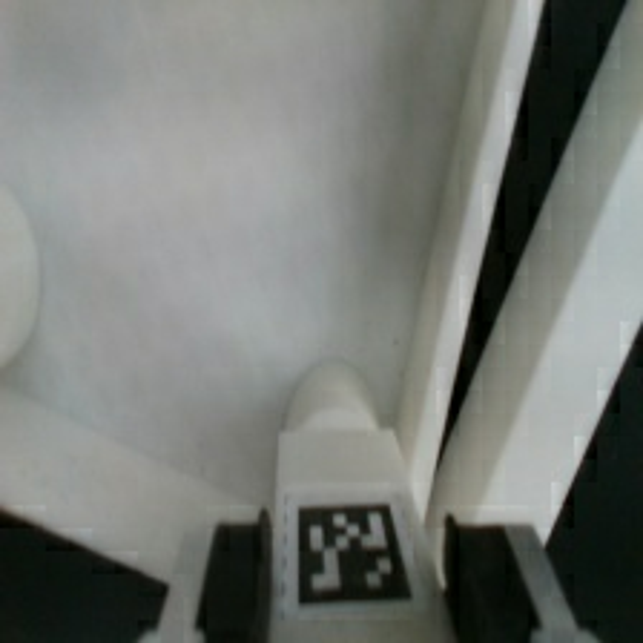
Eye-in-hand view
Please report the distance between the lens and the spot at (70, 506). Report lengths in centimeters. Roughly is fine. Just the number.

13

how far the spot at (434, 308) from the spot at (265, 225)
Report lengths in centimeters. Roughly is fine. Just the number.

5

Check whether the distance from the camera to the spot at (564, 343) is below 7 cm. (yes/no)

No

